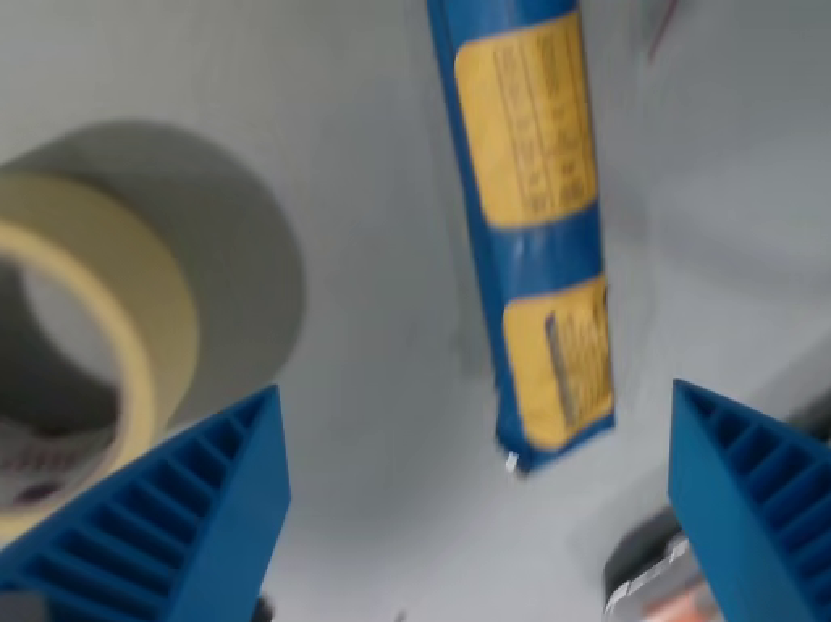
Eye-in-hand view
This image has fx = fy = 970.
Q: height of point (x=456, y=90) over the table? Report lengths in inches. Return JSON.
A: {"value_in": 0.9}
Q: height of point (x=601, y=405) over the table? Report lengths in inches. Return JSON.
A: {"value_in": 0.8}
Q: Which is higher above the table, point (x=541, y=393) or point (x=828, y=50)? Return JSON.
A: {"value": "point (x=541, y=393)"}
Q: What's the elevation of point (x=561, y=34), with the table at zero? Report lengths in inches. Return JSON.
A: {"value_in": 1.2}
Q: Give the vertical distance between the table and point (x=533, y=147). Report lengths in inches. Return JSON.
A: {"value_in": 1.2}
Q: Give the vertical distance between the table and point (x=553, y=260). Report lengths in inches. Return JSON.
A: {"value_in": 1.2}
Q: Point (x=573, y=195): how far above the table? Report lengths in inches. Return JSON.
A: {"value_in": 1.1}
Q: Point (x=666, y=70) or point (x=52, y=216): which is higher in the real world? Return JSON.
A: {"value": "point (x=52, y=216)"}
